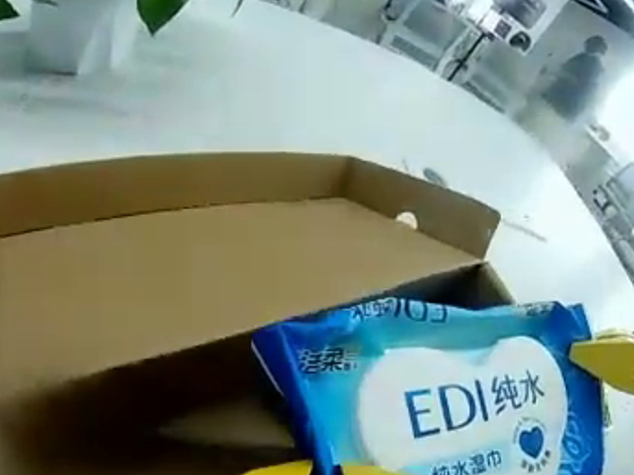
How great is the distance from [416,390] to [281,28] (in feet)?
2.438

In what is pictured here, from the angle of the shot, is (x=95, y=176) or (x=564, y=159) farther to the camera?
(x=564, y=159)

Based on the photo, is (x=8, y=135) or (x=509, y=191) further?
(x=509, y=191)

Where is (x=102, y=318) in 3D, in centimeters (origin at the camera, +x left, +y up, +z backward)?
(8.4, -3.0, -13.4)

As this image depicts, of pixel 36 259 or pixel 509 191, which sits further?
pixel 509 191

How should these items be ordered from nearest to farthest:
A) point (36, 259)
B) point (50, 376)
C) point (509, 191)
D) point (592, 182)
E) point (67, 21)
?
point (50, 376)
point (36, 259)
point (67, 21)
point (509, 191)
point (592, 182)

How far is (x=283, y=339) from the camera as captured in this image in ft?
0.378

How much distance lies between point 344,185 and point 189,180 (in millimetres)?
142

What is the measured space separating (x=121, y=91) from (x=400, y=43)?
2.444m

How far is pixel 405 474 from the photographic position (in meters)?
0.106

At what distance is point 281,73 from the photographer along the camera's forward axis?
53.6cm

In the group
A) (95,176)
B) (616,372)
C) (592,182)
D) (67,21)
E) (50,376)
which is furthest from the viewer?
(592,182)

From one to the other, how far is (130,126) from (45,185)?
0.151 metres

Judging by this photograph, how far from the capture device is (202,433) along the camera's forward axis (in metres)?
0.183

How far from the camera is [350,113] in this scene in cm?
53.4

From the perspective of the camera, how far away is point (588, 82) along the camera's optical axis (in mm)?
2406

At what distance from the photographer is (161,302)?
0.152 meters

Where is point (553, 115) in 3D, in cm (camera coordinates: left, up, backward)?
(-196.8, 108.7, -274.1)

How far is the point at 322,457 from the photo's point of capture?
9.6 cm

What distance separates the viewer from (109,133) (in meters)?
0.313

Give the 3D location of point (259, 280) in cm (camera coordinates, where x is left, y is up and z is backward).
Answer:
(2.7, -2.0, -18.3)

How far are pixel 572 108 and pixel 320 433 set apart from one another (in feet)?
11.309

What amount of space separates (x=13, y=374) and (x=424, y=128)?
641 millimetres
